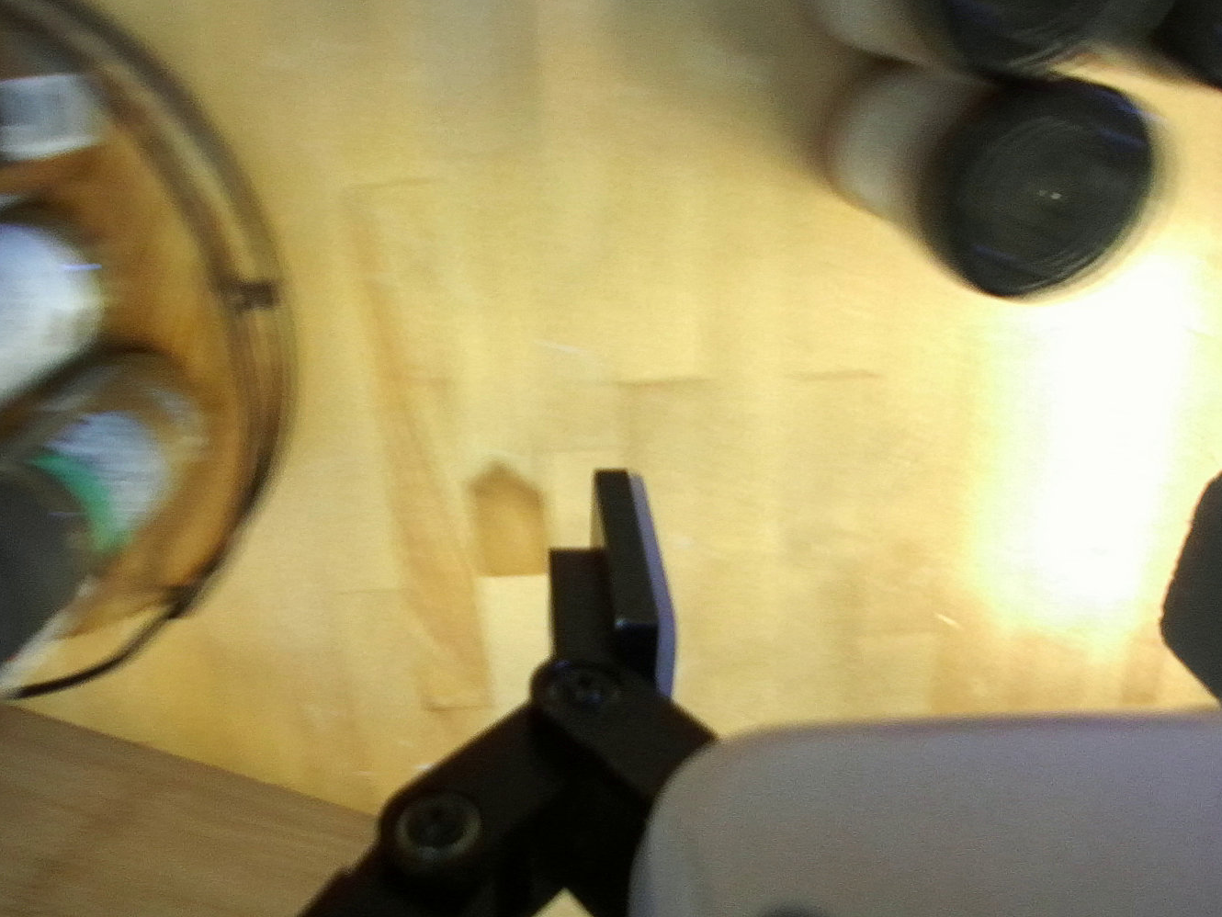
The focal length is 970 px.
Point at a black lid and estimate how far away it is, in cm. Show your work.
Location: (1045, 164)
Edges: (965, 118), (1114, 246)
Size in the image = √((1114 - 965)² + (246 - 118)²) = 196 px
Actual size ≈ 4.0 cm
Depth = focal length × actual size / size in the image = 970 × 4.0 / 196 = 19.8 cm
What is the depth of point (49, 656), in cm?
38.6
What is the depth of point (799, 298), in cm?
31.3
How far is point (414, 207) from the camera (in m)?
0.307
